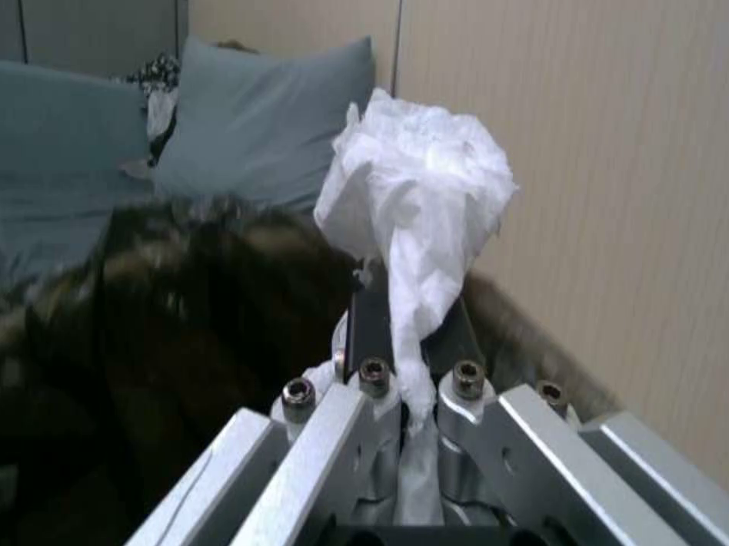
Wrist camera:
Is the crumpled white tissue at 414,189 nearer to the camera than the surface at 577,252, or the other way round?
the crumpled white tissue at 414,189
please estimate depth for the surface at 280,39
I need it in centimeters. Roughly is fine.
129 centimeters
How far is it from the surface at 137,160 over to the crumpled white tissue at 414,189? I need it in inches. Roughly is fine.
66 inches
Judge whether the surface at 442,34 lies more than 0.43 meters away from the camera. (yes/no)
yes
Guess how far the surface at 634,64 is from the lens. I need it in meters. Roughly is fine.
0.66 meters
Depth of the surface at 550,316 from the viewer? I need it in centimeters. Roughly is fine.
81 centimeters
